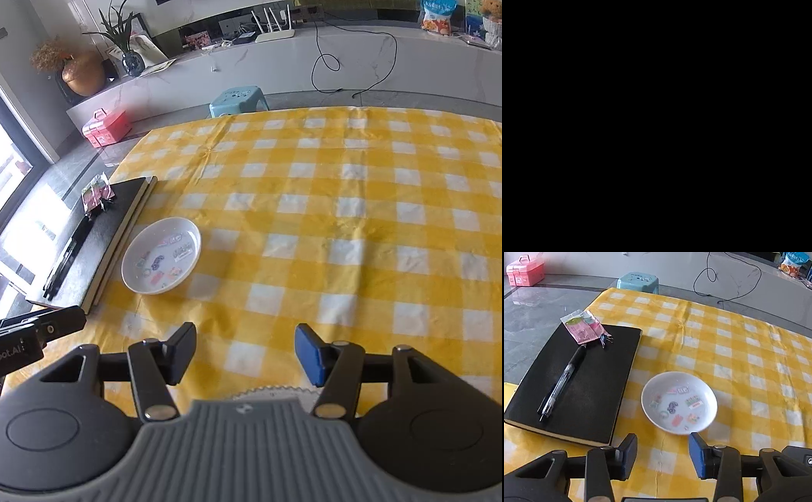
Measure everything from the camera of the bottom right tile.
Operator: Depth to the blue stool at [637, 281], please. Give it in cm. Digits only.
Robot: 113.0
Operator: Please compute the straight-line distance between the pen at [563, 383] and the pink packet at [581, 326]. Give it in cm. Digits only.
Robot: 11.8
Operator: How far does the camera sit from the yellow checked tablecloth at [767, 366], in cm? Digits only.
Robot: 36.0
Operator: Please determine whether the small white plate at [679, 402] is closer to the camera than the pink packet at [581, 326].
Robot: Yes.
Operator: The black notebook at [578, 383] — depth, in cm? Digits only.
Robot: 25.9
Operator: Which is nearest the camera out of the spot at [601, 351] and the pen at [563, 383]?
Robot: pen at [563, 383]
